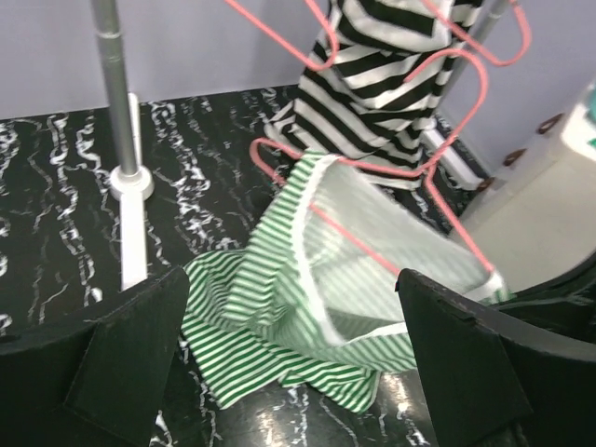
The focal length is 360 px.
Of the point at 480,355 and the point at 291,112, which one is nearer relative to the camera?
the point at 480,355

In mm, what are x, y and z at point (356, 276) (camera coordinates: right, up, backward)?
(64, -55, -410)

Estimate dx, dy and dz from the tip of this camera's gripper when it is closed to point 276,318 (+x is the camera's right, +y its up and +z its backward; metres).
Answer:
(-0.024, -0.084, -0.260)

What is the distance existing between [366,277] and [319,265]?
56 mm

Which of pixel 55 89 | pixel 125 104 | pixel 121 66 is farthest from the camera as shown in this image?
pixel 55 89

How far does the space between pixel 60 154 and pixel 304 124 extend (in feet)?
1.286

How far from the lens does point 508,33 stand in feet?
2.376

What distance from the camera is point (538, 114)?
0.719 metres

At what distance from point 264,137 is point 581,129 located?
47.7 centimetres

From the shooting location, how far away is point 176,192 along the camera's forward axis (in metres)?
0.568

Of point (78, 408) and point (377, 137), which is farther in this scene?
point (377, 137)

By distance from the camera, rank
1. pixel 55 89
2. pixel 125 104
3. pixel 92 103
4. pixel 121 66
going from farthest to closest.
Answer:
pixel 92 103 → pixel 55 89 → pixel 125 104 → pixel 121 66

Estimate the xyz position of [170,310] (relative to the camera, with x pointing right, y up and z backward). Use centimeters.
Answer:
(-4.5, -2.9, -12.5)

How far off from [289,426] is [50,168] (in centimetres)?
49.9

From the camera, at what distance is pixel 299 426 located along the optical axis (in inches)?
17.24

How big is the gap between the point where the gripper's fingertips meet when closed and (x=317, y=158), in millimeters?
255

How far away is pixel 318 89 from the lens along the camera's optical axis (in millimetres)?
614

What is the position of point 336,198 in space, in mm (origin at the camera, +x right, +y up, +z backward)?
(41, 31, -402)

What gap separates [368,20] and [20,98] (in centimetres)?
52.6

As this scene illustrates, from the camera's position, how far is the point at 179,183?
57.6 cm

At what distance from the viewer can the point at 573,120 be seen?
47.3 centimetres

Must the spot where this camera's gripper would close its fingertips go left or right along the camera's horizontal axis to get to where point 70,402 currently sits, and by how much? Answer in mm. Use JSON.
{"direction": "left", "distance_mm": 43}

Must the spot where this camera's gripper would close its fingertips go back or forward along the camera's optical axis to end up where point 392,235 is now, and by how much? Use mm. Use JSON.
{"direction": "forward", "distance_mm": 234}

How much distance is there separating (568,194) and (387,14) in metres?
0.320

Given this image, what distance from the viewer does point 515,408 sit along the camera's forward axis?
72 mm

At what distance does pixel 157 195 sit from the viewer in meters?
0.557

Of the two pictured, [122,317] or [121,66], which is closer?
[122,317]
